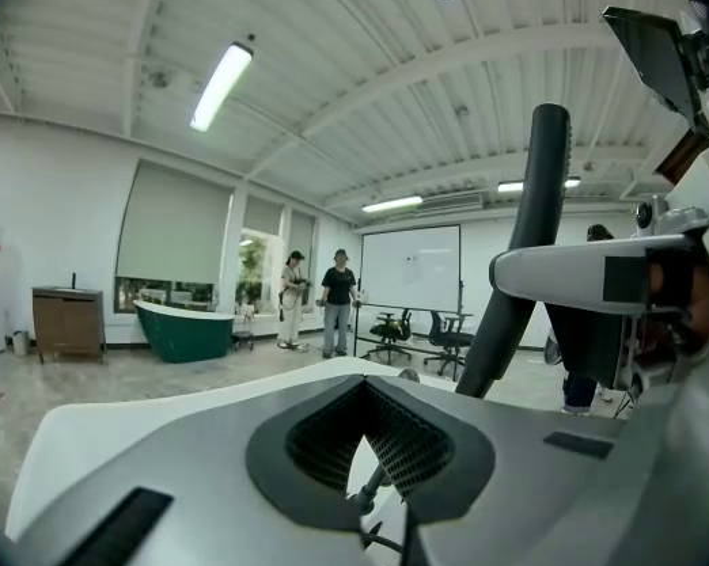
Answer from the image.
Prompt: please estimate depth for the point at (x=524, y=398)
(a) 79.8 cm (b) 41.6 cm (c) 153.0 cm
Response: c

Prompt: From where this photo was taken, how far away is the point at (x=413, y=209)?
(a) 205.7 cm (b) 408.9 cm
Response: b

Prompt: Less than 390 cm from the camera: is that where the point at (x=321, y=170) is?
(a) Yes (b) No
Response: a

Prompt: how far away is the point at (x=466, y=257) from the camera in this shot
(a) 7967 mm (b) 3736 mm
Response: b

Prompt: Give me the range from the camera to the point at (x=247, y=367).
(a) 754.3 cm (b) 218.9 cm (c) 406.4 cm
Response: b

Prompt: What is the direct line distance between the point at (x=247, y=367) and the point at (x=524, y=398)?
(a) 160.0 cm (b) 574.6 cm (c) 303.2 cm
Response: c

